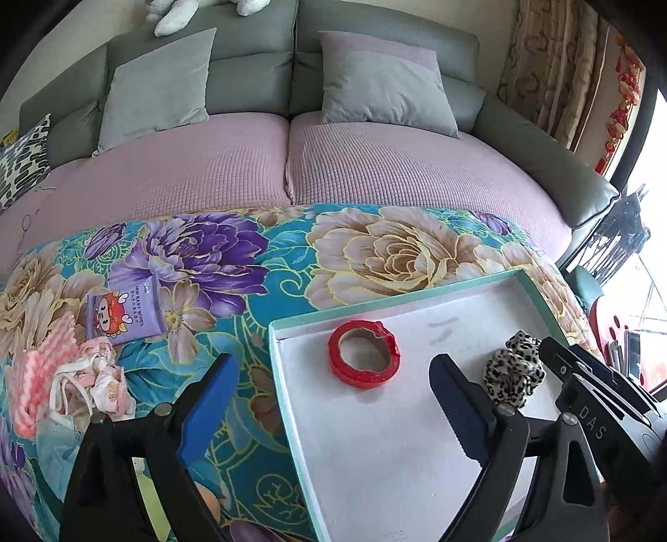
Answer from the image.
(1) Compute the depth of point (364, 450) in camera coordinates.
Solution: 16.1 cm
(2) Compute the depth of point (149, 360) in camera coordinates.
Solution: 18.0 cm
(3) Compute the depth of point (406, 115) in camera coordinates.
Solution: 55.9 cm
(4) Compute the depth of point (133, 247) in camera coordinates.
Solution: 25.1 cm
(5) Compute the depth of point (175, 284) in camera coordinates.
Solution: 23.0 cm
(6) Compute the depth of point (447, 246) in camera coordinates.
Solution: 30.2 cm
